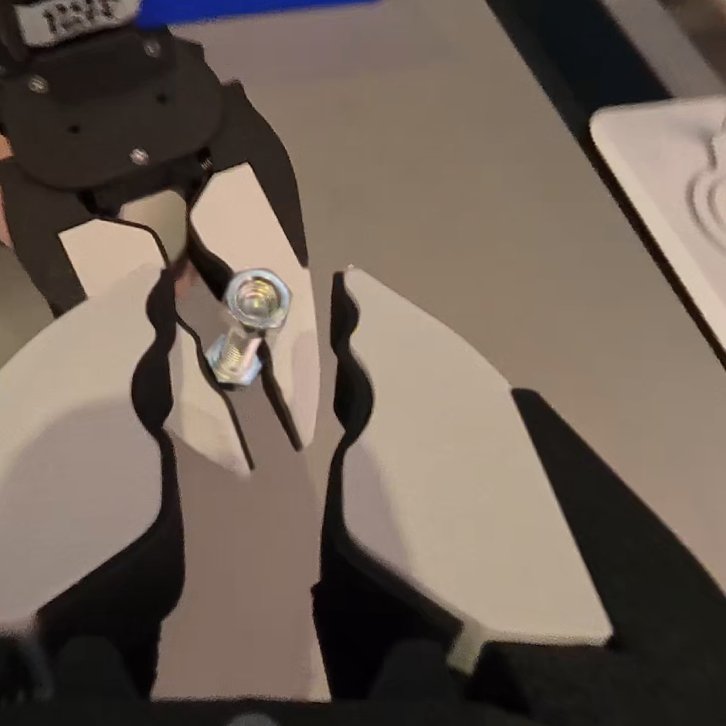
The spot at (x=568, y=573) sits 7.4 cm from the camera.
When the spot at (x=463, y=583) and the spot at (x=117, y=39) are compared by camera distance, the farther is the spot at (x=117, y=39).
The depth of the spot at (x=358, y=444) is 8.4 cm.
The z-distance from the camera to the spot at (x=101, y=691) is 5.4 cm.
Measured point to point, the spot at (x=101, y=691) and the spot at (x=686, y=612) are 5.8 cm apart.
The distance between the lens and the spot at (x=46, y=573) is 6.3 cm.
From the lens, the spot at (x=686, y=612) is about 7.2 cm away.
